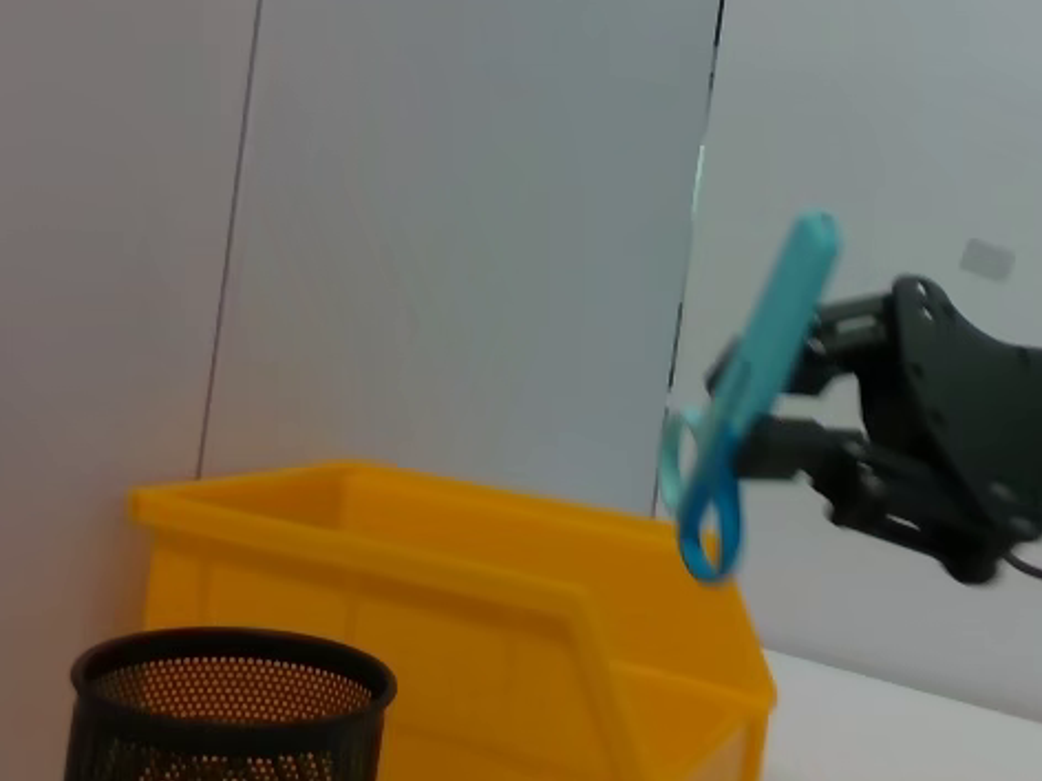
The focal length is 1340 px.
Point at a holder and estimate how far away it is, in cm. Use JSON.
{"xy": [228, 733], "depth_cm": 32.2}
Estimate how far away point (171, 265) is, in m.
0.516
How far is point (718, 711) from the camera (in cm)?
54.1
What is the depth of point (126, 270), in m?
0.498
